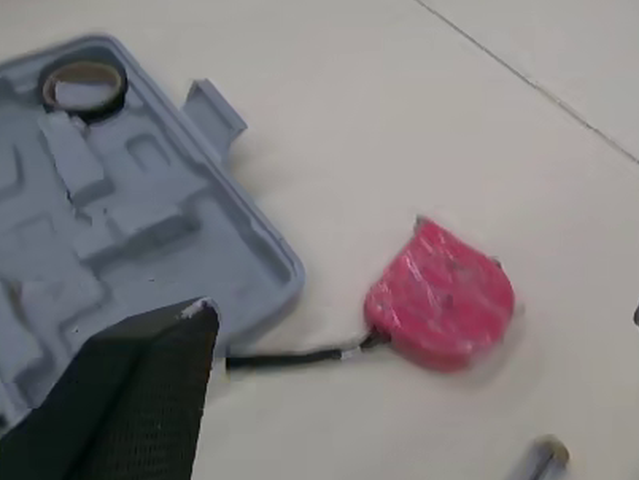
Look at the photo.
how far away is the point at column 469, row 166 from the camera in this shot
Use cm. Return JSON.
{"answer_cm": 32.4}
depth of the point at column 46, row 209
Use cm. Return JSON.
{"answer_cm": 29.6}
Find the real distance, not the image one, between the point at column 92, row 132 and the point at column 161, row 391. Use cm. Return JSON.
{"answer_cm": 26.6}
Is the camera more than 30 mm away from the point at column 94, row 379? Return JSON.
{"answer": true}
